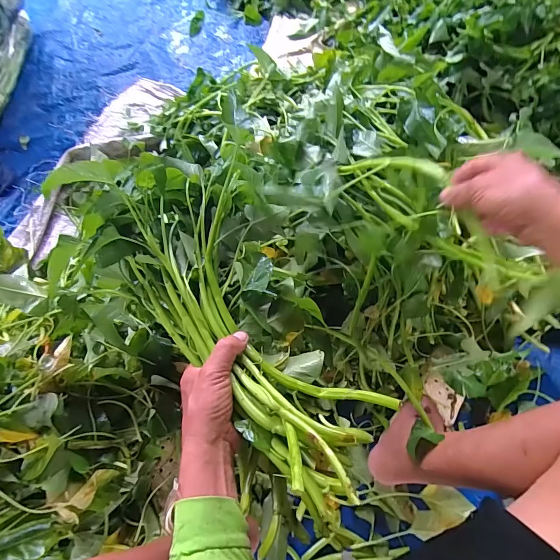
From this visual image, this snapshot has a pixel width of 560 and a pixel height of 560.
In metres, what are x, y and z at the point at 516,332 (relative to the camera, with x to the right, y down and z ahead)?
(0.487, 0.109, 0.743)

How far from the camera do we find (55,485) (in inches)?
20.20

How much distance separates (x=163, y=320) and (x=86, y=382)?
252 millimetres

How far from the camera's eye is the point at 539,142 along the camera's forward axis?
70.9 centimetres

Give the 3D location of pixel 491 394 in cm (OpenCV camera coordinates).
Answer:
(43.7, 23.7, 74.7)

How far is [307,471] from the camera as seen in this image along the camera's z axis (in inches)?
14.66

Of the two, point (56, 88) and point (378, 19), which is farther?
point (56, 88)

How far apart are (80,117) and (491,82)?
117.1 centimetres

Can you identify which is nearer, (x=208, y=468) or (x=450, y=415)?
(x=208, y=468)

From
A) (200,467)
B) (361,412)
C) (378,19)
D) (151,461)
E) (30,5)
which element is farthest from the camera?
(30,5)

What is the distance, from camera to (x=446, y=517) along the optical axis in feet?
2.069

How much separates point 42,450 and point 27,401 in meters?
0.078

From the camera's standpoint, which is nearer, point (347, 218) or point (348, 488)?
point (348, 488)

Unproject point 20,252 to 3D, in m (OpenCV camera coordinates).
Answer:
(-0.619, -0.066, 0.861)

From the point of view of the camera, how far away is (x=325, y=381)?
727 mm

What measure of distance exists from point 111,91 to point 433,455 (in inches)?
52.38

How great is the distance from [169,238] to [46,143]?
2.852 feet

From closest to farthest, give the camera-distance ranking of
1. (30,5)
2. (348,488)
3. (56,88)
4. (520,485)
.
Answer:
(348,488) → (520,485) → (56,88) → (30,5)

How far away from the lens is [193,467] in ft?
1.202

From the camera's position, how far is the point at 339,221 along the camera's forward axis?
67.4 centimetres

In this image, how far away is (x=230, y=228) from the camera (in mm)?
530

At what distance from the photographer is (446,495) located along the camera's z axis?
647mm

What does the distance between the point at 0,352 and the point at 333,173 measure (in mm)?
635
